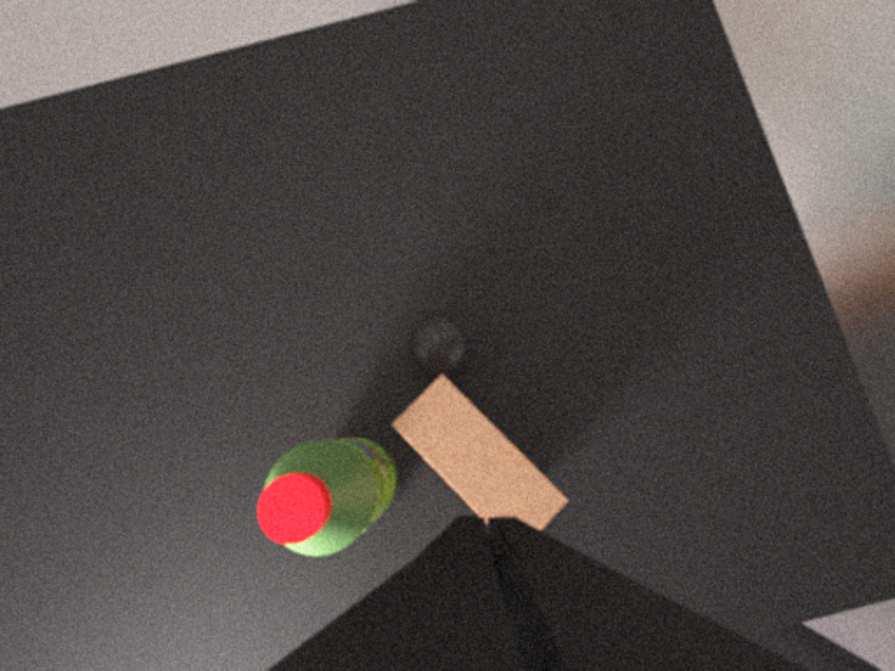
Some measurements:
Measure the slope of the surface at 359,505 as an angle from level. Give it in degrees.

60

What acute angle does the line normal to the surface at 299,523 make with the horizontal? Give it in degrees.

90

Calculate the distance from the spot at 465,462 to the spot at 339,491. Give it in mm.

63

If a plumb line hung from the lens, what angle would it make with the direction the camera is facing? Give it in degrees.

10

